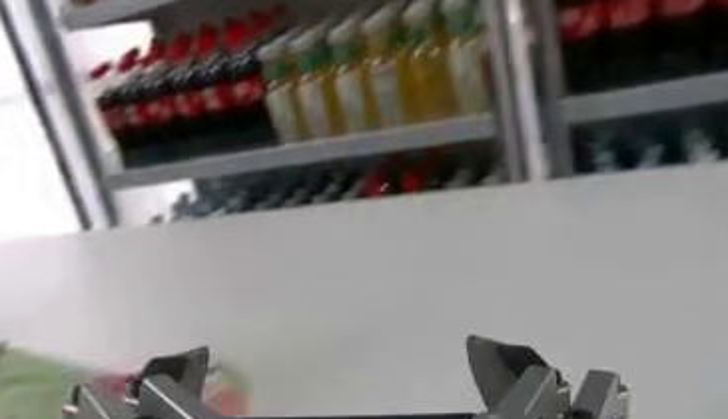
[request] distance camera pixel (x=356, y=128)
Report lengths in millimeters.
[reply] Somewhere near 1219 millimeters.
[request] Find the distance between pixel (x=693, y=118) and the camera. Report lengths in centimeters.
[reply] Around 118.8 centimeters.
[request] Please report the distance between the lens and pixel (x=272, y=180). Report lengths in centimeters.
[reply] 153.3 centimeters.
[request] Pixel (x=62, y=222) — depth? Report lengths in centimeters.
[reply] 247.1 centimeters.
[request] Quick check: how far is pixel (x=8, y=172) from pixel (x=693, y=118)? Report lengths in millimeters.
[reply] Around 2325 millimeters, point to point.
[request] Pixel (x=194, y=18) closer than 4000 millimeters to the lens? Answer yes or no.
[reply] Yes
